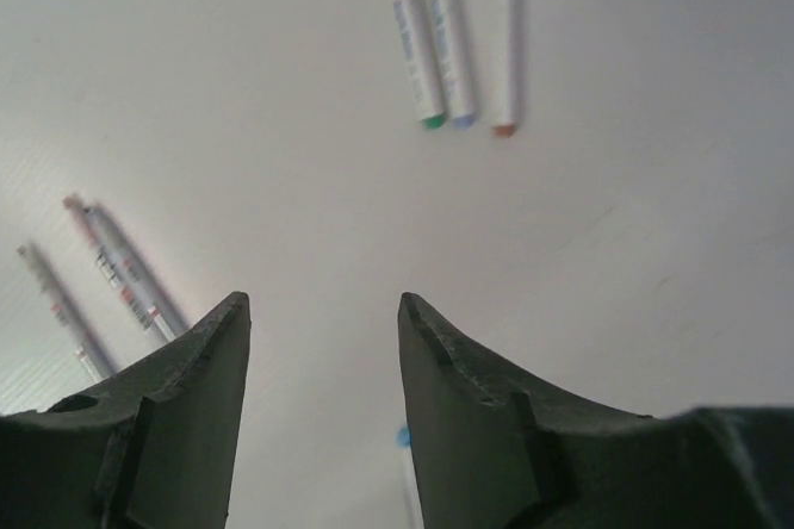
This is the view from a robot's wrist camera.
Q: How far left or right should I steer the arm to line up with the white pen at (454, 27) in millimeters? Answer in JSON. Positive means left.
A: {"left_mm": -70}
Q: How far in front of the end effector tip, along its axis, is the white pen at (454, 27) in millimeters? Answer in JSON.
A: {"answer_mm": 187}
